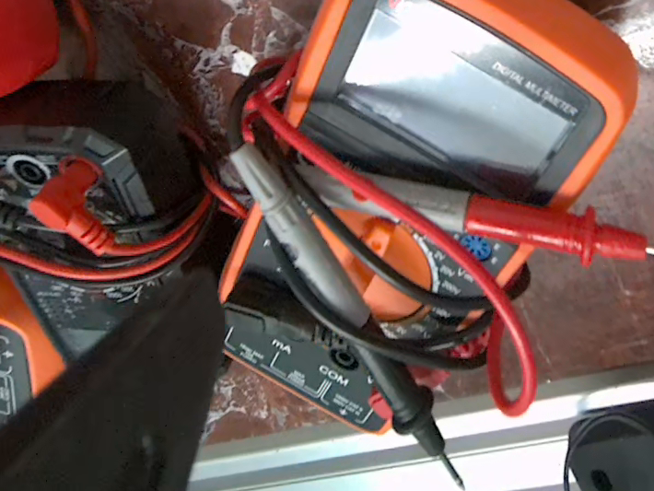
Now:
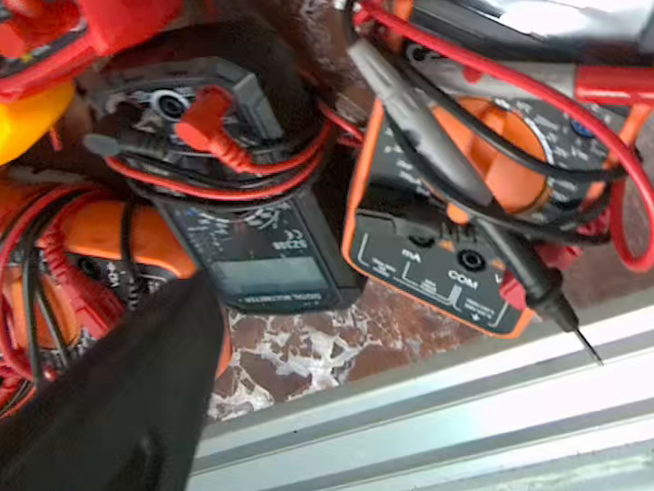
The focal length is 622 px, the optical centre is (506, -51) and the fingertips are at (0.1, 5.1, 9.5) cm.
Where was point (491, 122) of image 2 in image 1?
[375, 239]
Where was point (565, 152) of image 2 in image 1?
[452, 271]
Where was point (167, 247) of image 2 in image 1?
[13, 305]
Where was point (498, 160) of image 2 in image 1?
[377, 278]
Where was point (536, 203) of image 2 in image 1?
[416, 315]
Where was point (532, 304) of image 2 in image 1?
[398, 426]
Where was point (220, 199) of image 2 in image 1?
[73, 277]
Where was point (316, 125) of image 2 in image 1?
[195, 199]
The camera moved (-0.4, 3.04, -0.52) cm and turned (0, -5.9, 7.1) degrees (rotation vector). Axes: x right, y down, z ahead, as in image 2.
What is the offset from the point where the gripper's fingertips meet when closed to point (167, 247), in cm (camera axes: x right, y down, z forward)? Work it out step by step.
Match in image 1: (13, 305)
Lens distortion: small
Without the rotation = (13, 305) rotated by (0, 5.9, -7.1) degrees = (153, 331)
Parallax in y = 331 - 247 = 84 px
Pixels from centre = 331 - (-51) = 382 px
Depth = (focal length * move down - pixels from centre * move ahead) / parallax = (622 * 3.04 - 382 * (-0.52)) / 84 = (1890.88 - (-198.64)) / 84 = 2089.52 / 84 = 24.9 cm
Right of the camera: about -13.6 cm
Down from the camera: about 11.1 cm
Offset = (right, down, depth) - fingertips = (-13.6, 11.1, 24.9) - (0.1, 5.1, 9.5) = (-13.7, 6.0, 15.4) cm
Would closing now pinch that exact spot? no
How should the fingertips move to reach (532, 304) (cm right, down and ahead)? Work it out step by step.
Match in image 1: (398, 426)
Lens distortion: small
Without the rotation = (398, 426) rotated by (0, 5.9, -7.1) degrees = (522, 428)
Parallax in y = 428 - 304 = 124 px
Pixels from centre = 428 - (-51) = 479 px
Depth = (focal length * move down - pixels from centre * move ahead) / parallax = (622 * 3.04 - 479 * (-0.52)) / 124 = (1890.88 - (-249.08)) / 124 = 2139.96 / 124 = 17.3 cm
Right of the camera: about 0.8 cm
Down from the camera: about 9.2 cm
Offset = (right, down, depth) - fingertips = (0.8, 9.2, 17.3) - (0.1, 5.1, 9.5) = (0.7, 4.1, 7.8) cm
Would closing now pinch that exact spot? no
